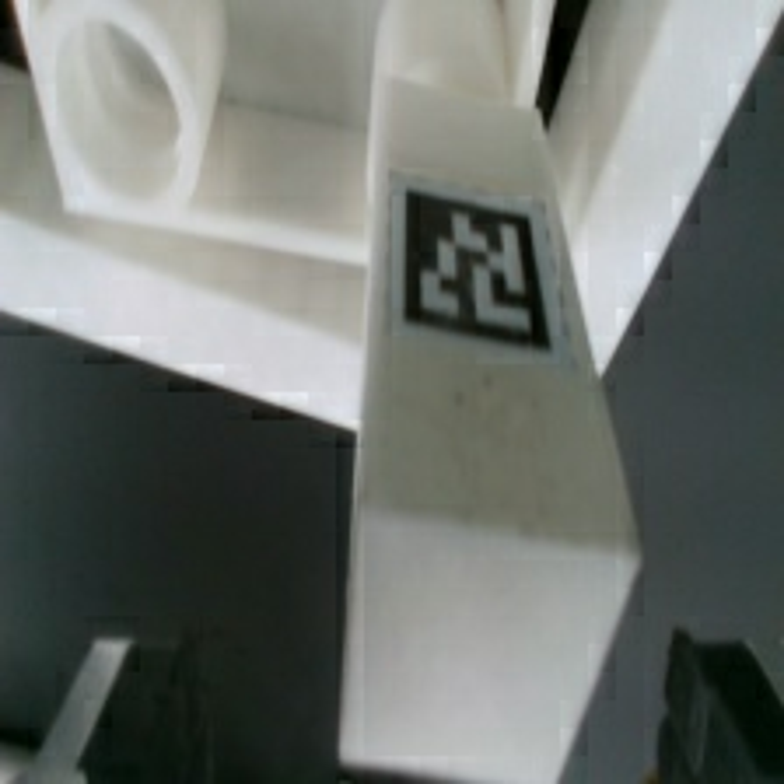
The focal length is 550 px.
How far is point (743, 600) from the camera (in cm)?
25.2
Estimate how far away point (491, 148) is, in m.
0.095
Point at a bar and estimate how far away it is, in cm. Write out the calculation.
Pixel: (474, 386)
Opposite edges: (363, 428), (614, 441)
Size in the image = √((614 - 363)² + (441 - 428)²) = 251 px
Real size ≈ 3.0 cm
Distance from the camera = focal length × real size / size in the image = 550 × 3.0 / 251 = 6.6 cm
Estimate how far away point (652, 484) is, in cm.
21.5
